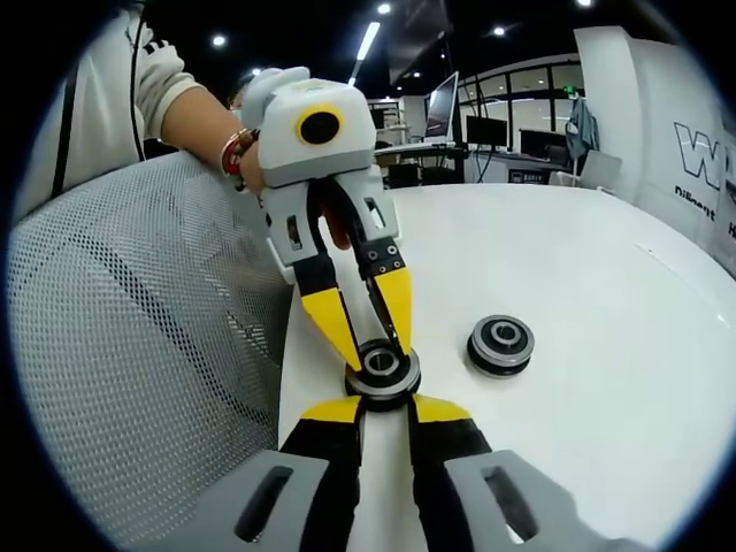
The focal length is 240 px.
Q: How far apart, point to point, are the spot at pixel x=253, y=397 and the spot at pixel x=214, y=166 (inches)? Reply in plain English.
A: Somewhere around 9.5 in.
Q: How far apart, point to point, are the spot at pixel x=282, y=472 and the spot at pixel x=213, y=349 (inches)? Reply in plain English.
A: Somewhere around 5.0 in.
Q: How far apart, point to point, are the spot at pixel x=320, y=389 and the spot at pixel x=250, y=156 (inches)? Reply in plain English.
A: Somewhere around 7.5 in.
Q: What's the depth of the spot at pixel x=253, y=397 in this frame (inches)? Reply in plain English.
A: That's 5.6 in.
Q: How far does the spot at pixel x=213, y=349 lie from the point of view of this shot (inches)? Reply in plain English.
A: It's 5.5 in away.
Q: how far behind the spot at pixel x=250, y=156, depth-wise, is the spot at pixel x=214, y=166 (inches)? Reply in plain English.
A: Close to 1.4 in.
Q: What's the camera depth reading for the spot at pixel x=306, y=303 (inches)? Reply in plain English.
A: Estimated at 4.8 in.
